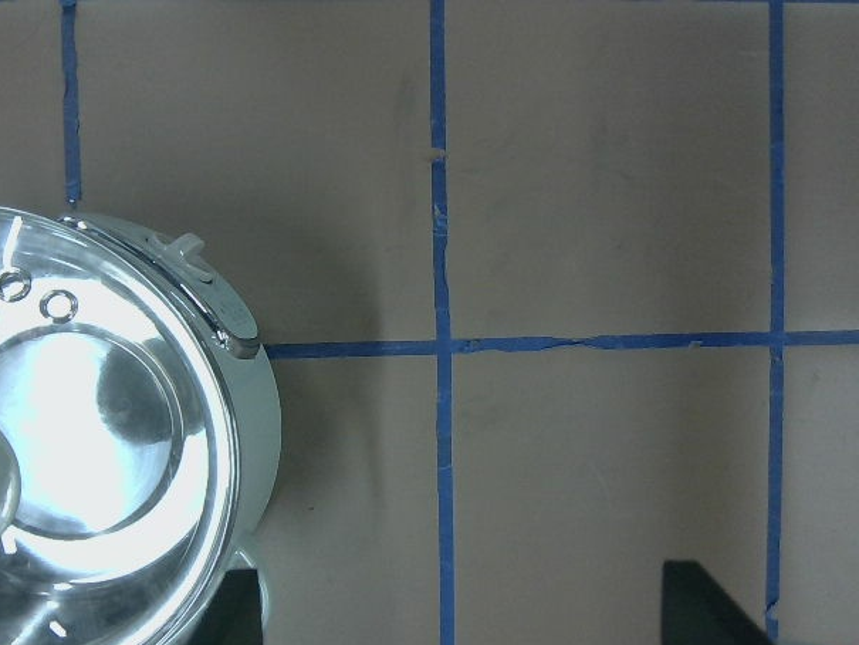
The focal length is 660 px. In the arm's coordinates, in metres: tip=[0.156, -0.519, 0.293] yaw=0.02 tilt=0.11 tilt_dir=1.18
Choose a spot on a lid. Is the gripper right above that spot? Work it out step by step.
Lid: at (78, 354)
Going straight down, the gripper lands at: (408, 429)
Offset right in the image ≈ -0.202 m
Offset up in the image ≈ 0.056 m
Image right, in the arm's axes = (cos(yaw), sin(yaw)) = (cos(0.02), sin(0.02)) = (1.000, 0.020)
Image up, in the arm's axes = (-sin(yaw), cos(yaw)) = (-0.020, 1.000)
Move = offset right × image right + offset up × image up = -0.202 × (1.000, 0.020) + 0.056 × (-0.020, 1.000) = (-0.203, 0.052) m
Target = tip + move = (0.156, -0.519) + (-0.203, 0.052) = (-0.047, -0.467) m
Length of the move = √((-0.203)² + 0.052²) = 0.210 m
Lined up (within 0.02 m)? 0.210 ≥ 0.02, so no
